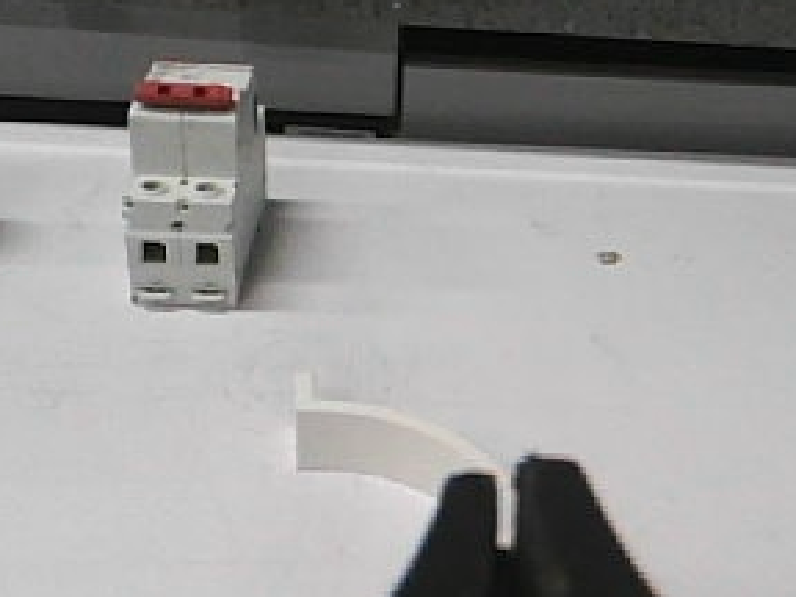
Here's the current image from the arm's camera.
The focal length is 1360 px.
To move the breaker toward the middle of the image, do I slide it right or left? right
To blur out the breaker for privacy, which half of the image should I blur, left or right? left
